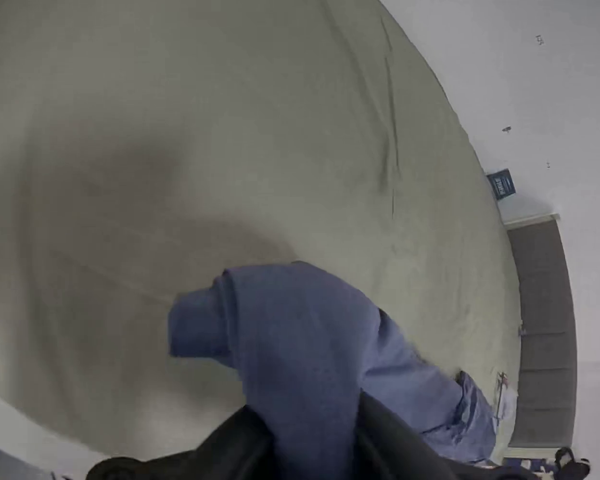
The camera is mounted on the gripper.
Query: What depth does the camera see pixel <498, 296> at? [centimeters] Tell me briefly.
Result: Close to 70.8cm.
Query: Which is closest to the camera between pixel <349, 62> and pixel <521, 134>? Tell me briefly.
Result: That's pixel <349, 62>.
Query: Depth to pixel <509, 228>, please. [centimeters] Tell me briefly.
Result: 120.2cm, roughly.
Query: How far away does pixel <498, 64> sit from the point where this was shot? [centimeters] Tell me briefly.
Result: 70.2cm.
Query: the depth at pixel <471, 294>? [centimeters] Tell me briefly.
Result: Roughly 49.0cm from the viewpoint.
